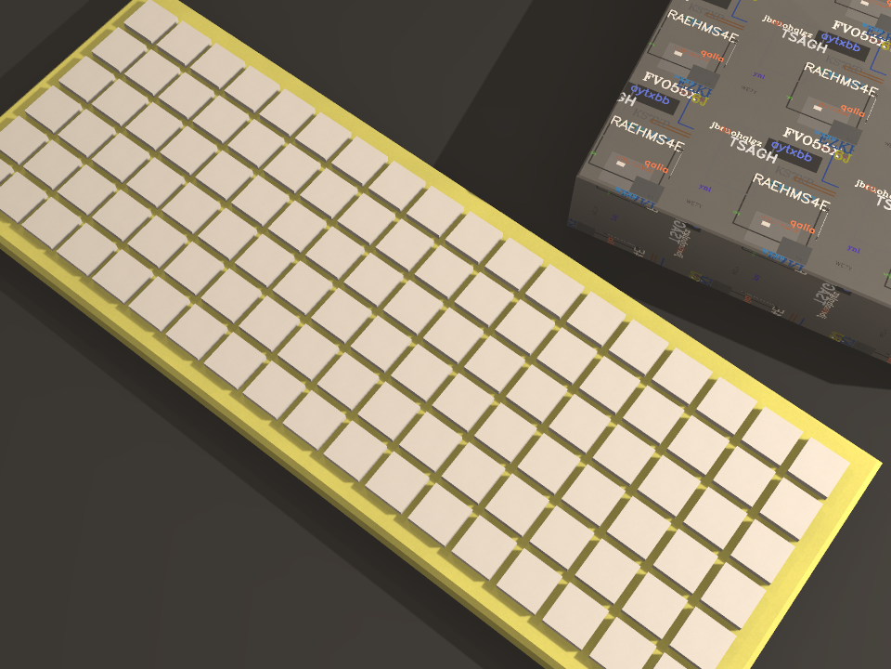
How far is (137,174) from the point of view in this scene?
468 millimetres

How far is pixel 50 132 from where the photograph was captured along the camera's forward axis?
479mm

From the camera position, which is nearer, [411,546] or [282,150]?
[411,546]

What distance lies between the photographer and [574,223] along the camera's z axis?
1.553 feet

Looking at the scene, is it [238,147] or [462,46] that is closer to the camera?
[238,147]

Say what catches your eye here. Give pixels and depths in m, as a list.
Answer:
- keyboard (419,354): 0.435 m

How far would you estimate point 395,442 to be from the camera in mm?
424

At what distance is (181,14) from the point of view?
1.658 feet

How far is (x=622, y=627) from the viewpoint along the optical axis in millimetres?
393

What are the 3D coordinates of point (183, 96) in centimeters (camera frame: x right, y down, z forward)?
(-10.7, -9.7, 48.4)

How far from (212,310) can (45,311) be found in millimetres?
69

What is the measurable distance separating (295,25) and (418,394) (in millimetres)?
191

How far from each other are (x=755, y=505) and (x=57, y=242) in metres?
0.277

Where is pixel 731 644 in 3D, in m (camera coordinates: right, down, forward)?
(0.095, 0.103, 0.394)

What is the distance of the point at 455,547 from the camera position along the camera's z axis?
404 mm

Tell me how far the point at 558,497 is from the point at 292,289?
4.95 inches

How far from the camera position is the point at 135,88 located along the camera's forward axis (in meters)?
0.489

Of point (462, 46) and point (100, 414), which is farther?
point (462, 46)
